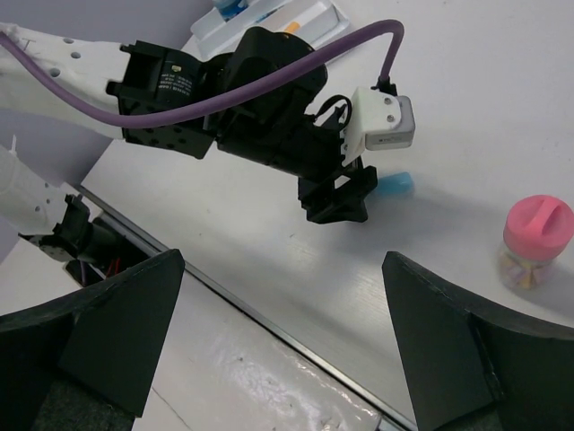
Give me the direct distance from the spot at (428, 216) to the glue stick near (535, 241).
A. 4.2 inches
B. 6.7 inches
Answer:
B
Estimate the distance between the camera and the spot at (479, 304).
A. 7.6 inches
B. 3.5 inches
C. 5.1 inches
D. 11.2 inches
Answer:
B
Can you tell how far the glue stick near (535, 241) is from the camera?
A. 9.5 inches
B. 14.0 inches
Answer:
A
Distance of the spot at (508, 35) from the lens?
A. 18.5 inches
B. 31.4 inches
C. 6.4 inches
D. 10.9 inches
Answer:
A
Is the spot at (428, 216) set back farther from the camera than the spot at (57, 287)?
A. Yes
B. No
Answer:
B
What distance separates the spot at (461, 282) from the spot at (100, 238)?
A. 20.9 inches
B. 11.3 inches
Answer:
A
Based on this photo, what's the distance between the spot at (508, 35) and the spot at (479, 304)?
A. 12.4 inches
B. 20.6 inches
Answer:
B
